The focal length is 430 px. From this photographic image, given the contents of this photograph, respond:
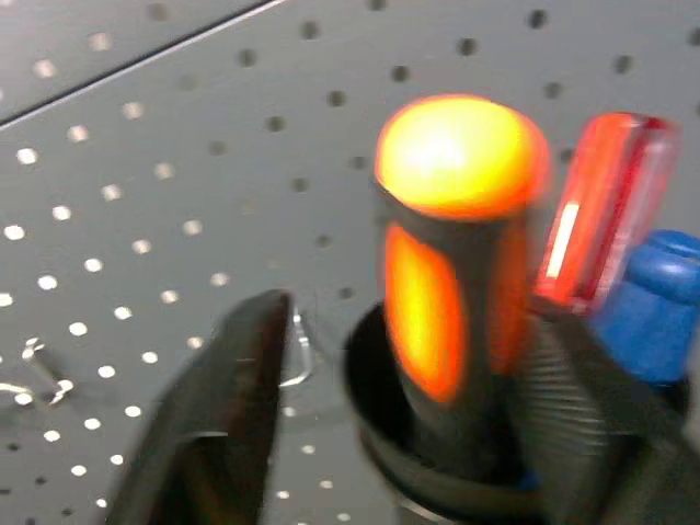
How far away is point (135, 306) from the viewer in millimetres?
208

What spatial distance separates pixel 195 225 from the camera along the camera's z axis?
7.53 inches

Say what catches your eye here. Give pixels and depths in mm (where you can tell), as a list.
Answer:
- screwdriver (456,273): 67 mm
- red-handled driver (604,207)

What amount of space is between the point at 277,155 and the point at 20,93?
107mm

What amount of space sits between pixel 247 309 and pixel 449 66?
5.11 inches

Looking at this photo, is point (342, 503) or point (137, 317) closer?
point (137, 317)

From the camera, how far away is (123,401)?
9.11 inches

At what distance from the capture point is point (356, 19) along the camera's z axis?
16.1cm

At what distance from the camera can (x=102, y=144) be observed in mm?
179

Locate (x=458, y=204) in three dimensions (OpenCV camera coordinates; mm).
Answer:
(16, -9, 63)

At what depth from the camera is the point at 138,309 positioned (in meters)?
0.21

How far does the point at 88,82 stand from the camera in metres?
0.17

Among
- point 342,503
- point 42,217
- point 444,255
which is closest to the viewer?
point 444,255

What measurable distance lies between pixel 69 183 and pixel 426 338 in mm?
180

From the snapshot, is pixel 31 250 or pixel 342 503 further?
pixel 342 503

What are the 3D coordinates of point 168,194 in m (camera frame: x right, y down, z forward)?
(-0.080, -0.030, 0.186)

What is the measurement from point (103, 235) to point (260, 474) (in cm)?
16.2

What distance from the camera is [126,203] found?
0.19 metres
